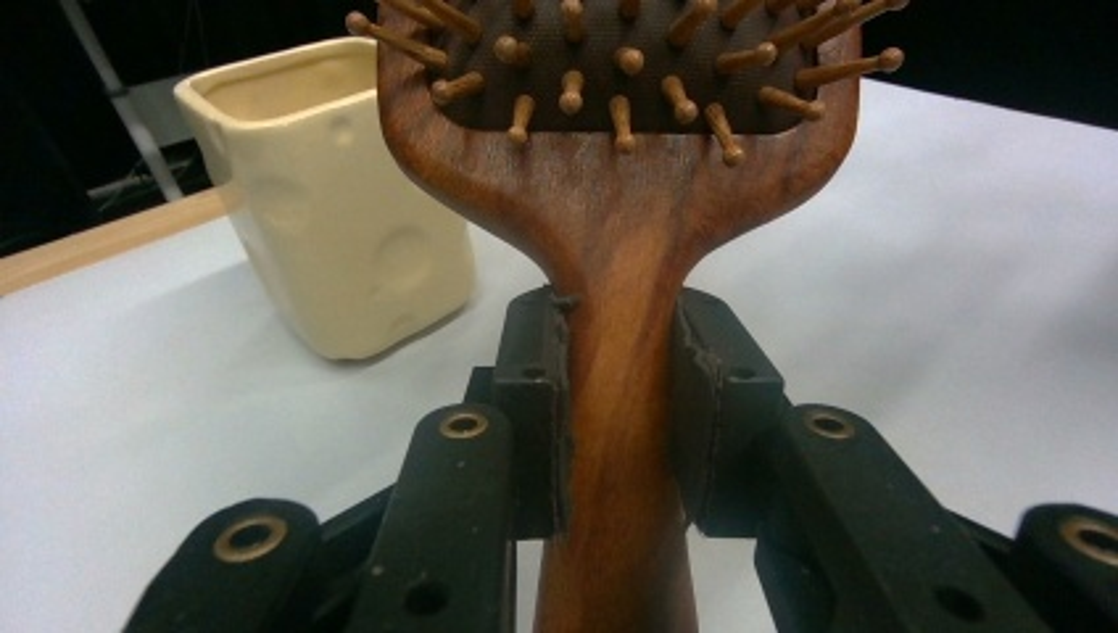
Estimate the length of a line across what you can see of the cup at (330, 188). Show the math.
Real span ≈ 13.0 cm
Endpoints: (264, 56), (404, 336)
Span in pixels = √((404 − 264)² + (336 − 56)²) = 313 px
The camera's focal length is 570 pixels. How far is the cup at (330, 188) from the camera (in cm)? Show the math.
Distance = focal length × real span / span in pixels = 570 × 13.0 / 313 = 23.7 cm
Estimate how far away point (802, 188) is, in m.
0.09
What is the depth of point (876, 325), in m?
0.26
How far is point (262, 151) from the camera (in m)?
0.18
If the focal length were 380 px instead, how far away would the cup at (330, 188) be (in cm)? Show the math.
Distance = focal length × real span / span in pixels = 380 × 13.0 / 313 = 15.8 cm
